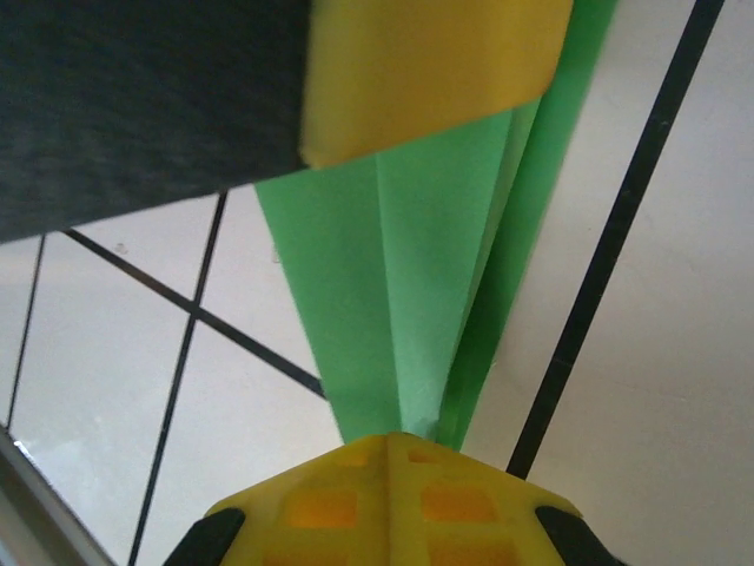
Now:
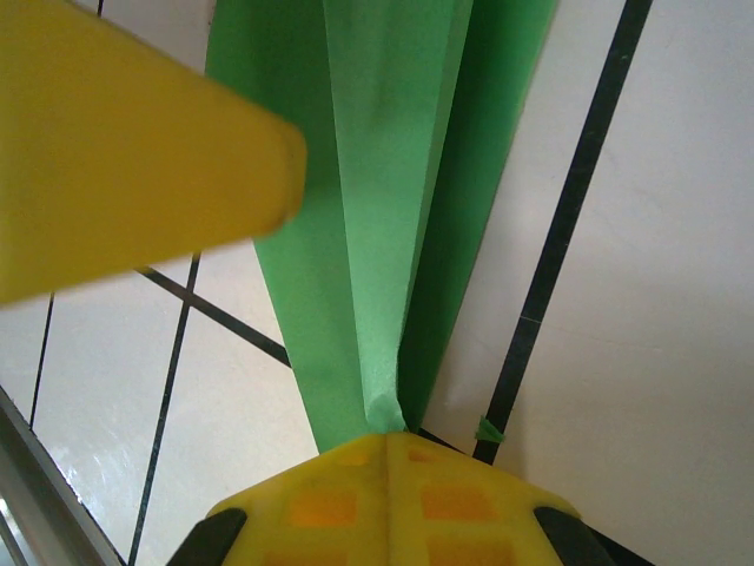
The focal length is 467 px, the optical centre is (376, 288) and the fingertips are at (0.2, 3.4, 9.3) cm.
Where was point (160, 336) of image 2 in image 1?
[161, 348]
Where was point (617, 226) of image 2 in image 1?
[650, 283]
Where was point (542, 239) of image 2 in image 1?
[577, 288]
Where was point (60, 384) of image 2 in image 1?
[40, 388]
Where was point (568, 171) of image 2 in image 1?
[605, 225]
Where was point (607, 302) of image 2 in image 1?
[637, 352]
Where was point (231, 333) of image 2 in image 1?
[244, 351]
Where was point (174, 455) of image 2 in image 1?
[178, 468]
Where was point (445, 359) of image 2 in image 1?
[481, 395]
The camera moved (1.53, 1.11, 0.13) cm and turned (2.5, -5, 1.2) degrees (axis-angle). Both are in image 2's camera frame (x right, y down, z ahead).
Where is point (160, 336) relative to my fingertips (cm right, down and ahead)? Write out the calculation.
Same point in image 1: (161, 348)
Lens distortion: small
Without the rotation = (161, 348) rotated by (-2.5, 5, -1.2) degrees = (209, 370)
Shift in x = 209 - 160 = 49 px
Pixels from centre = 209 - 376 = -167 px
Depth = (focal length * move right - pixels from centre * move ahead) / shift = (467 * 1.53 - (-167) * 0.13) / 49 = (714.51 - (-21.71)) / 49 = 736.22 / 49 = 15.0 cm
Right of the camera = (x - centre x) * depth / focal length = (160 - 376) * 15.0 / 467 = -6.9 cm
Down from the camera = (y - centre y) * depth / focal length = (336 - 288) * 15.0 / 467 = 1.5 cm
Offset = (right, down, depth) - fingertips = (-6.9, 1.5, 15.0) - (0.2, 3.4, 9.3) = (-7.1, -1.9, 5.7) cm
Would closing now pinch that exact spot? no
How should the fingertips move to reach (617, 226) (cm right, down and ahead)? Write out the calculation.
Same point in image 1: (650, 283)
Lens distortion: small
Without the rotation = (650, 283) rotated by (-2.5, 5, -1.2) degrees = (708, 297)
Shift in x = 708 - 617 = 91 px
Pixels from centre = 708 - 376 = 332 px
Depth = (focal length * move right - pixels from centre * move ahead) / shift = (467 * 1.53 - 332 * 0.13) / 91 = (714.51 - 43.16) / 91 = 671.35 / 91 = 7.4 cm
Right of the camera = (x - centre x) * depth / focal length = (617 - 376) * 7.4 / 467 = 3.8 cm
Down from the camera = (y - centre y) * depth / focal length = (226 - 288) * 7.4 / 467 = -1.0 cm
Offset = (right, down, depth) - fingertips = (3.8, -1.0, 7.4) - (0.2, 3.4, 9.3) = (3.6, -4.4, -1.9) cm
Would closing now pinch that exact spot? no
